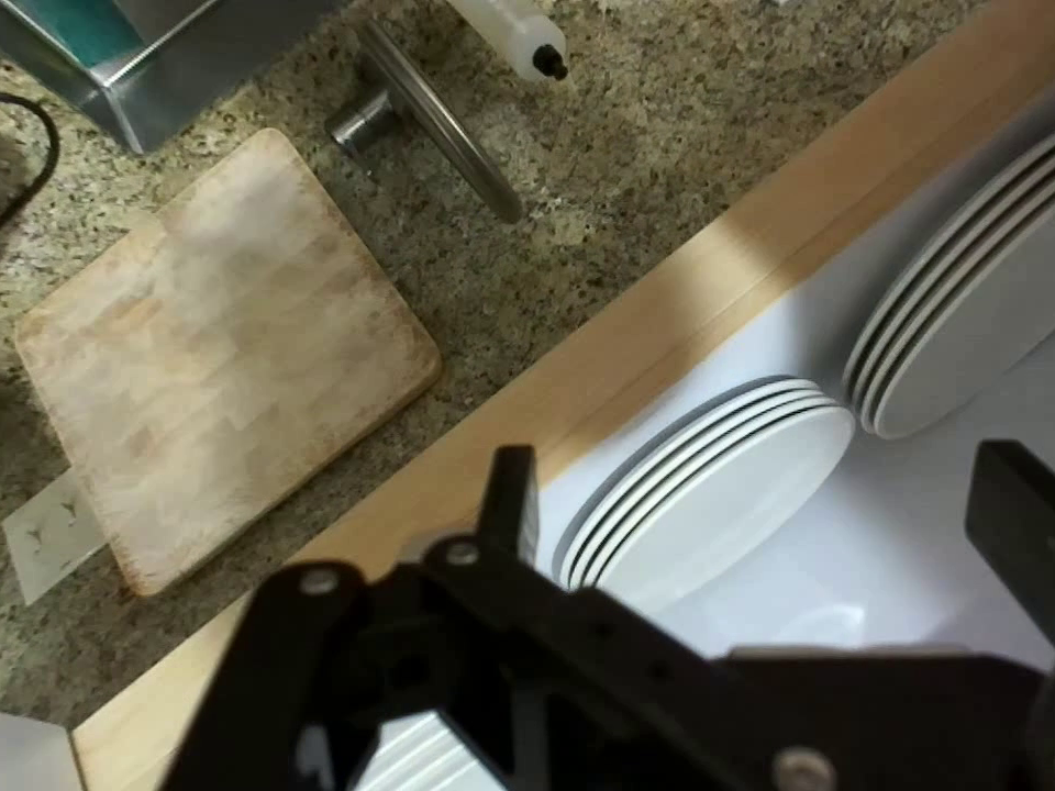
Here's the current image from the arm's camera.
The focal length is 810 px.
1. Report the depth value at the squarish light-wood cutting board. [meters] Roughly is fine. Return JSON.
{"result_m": 0.80}
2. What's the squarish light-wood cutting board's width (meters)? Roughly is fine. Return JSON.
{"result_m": 0.36}
